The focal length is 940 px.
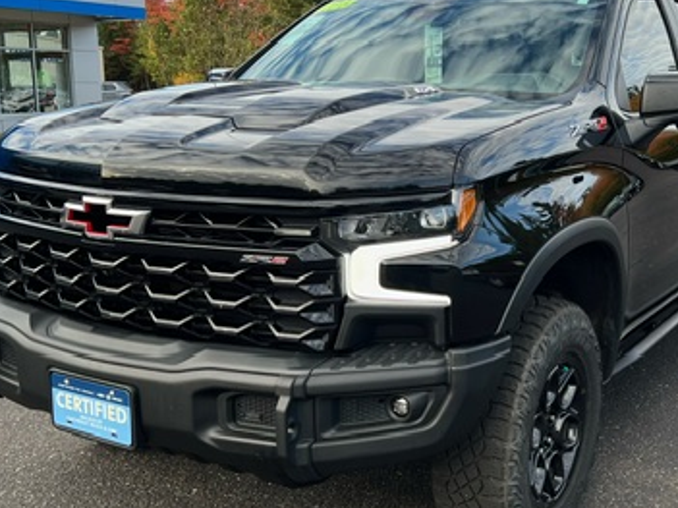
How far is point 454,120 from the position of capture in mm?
2748

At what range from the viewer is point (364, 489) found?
11.1ft

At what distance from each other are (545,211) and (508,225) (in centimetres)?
20

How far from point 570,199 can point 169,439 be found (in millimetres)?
1369

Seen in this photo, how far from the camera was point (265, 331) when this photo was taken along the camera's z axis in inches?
97.2

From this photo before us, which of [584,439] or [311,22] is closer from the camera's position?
[584,439]

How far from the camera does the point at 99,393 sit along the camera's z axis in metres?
2.61

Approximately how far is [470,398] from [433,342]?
0.57ft

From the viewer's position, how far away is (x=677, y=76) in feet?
10.5

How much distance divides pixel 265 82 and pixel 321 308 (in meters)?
1.64

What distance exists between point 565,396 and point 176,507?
1392mm

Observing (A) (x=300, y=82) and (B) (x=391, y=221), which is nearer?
(B) (x=391, y=221)

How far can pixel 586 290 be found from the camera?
3153 millimetres

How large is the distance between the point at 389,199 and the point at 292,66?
1808mm

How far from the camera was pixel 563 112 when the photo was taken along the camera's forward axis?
2955 mm

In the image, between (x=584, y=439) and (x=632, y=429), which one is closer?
(x=584, y=439)

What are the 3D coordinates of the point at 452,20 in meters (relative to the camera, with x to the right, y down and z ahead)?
(0.46, -0.95, 3.79)

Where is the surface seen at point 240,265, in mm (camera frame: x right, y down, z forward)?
(-255, 31, 2458)

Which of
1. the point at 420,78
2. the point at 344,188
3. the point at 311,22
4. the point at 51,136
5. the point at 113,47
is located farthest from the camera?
the point at 113,47

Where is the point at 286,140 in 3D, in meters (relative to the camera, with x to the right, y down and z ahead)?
(-0.14, -0.31, 2.55)

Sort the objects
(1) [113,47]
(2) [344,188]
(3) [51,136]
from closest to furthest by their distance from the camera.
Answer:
(2) [344,188]
(3) [51,136]
(1) [113,47]

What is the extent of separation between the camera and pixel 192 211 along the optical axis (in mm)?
2508

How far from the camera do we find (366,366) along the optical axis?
236 centimetres
